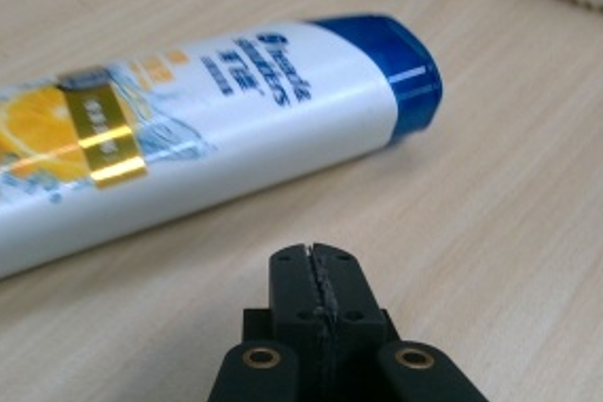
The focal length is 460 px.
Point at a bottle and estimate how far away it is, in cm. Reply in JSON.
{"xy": [9, 176], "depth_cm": 11.4}
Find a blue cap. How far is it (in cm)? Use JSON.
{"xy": [375, 34], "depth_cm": 14.6}
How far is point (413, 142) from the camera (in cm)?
17.3
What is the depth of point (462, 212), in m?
0.160
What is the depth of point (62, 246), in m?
0.126
